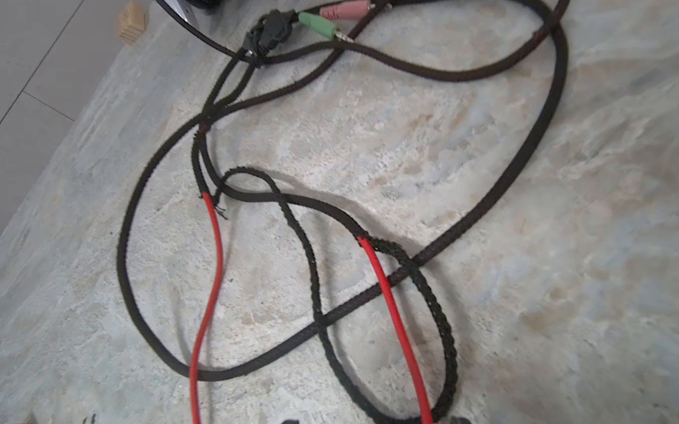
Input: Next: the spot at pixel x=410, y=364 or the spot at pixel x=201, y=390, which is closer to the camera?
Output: the spot at pixel x=410, y=364
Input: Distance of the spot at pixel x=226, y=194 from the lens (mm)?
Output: approx. 219 mm
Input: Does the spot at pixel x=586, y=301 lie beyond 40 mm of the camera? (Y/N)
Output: Y
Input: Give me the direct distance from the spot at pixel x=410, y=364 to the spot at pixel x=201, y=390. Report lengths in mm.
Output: approx. 116 mm
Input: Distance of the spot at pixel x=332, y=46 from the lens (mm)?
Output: approx. 215 mm
